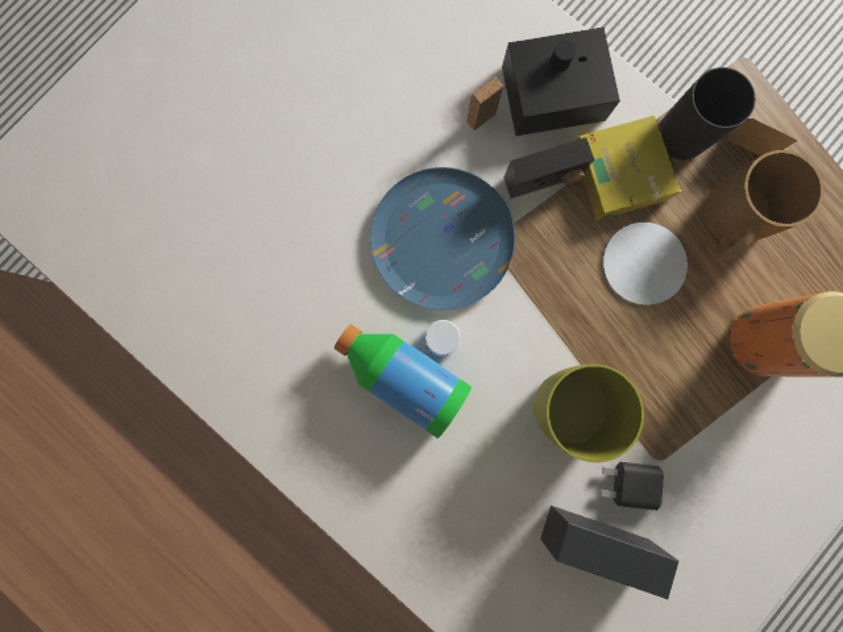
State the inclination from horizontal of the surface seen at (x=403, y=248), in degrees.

roughly 0°

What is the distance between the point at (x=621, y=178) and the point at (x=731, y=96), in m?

roughly 0.129 m

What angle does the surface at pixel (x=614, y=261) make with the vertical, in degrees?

roughly 90°

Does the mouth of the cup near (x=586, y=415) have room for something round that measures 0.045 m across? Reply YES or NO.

YES

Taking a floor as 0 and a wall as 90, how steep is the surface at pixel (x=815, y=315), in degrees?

roughly 0°

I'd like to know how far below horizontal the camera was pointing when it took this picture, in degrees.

roughly 84°

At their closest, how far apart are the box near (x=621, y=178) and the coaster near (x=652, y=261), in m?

roughly 0.015 m

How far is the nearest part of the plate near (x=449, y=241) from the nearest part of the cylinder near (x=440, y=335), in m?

roughly 0.011 m

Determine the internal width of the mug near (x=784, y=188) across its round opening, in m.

roughly 0.068 m

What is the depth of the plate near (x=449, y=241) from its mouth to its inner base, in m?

roughly 0.008 m

